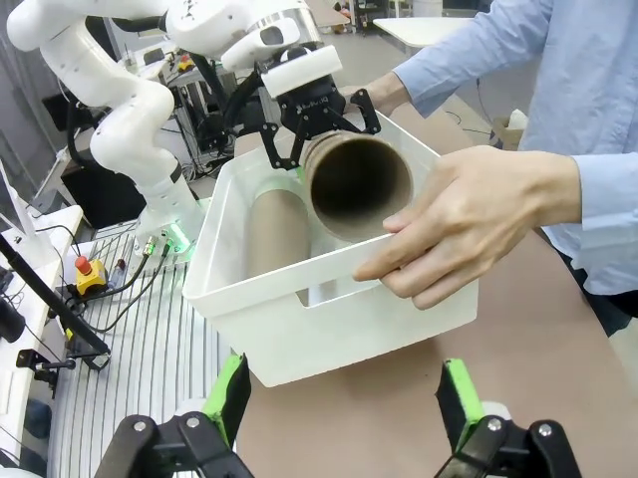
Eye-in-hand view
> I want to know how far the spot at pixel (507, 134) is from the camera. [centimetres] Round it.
Its depth is about 212 centimetres.
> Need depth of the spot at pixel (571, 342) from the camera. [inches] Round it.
Roughly 18 inches.
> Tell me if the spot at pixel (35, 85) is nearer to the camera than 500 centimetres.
Yep
